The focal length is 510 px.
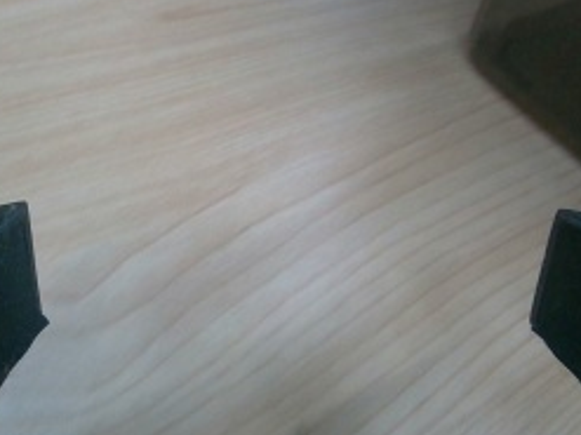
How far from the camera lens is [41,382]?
12.0 centimetres

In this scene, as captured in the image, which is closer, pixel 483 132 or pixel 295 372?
pixel 295 372

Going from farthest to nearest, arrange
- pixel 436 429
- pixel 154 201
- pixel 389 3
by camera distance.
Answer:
pixel 389 3, pixel 154 201, pixel 436 429

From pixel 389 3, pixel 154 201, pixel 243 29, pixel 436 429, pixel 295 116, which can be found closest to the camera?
pixel 436 429

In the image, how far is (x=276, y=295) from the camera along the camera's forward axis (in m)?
0.145

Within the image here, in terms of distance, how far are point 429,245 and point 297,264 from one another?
43 millimetres

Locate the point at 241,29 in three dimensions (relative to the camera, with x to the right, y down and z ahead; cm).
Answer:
(-2.1, -7.8, 21.0)

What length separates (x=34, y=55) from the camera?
0.600 ft

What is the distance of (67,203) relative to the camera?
15.0 cm

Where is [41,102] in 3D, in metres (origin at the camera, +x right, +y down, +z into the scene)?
(-0.088, -0.041, 0.170)

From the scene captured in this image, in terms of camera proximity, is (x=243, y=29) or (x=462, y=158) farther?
(x=243, y=29)

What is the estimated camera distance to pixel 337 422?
0.129 meters

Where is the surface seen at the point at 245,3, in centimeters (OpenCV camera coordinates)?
(-2.0, -9.4, 22.1)

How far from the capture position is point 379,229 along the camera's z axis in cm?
16.4

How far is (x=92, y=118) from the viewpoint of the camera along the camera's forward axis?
170mm

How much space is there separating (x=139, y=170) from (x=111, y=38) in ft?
0.226

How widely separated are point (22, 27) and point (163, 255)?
12.0cm

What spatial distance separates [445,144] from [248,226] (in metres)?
0.082

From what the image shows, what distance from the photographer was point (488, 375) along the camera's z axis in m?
0.143

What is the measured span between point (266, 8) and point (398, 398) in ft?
0.549

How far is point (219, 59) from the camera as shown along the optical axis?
0.197 metres

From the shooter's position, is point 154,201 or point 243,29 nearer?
point 154,201
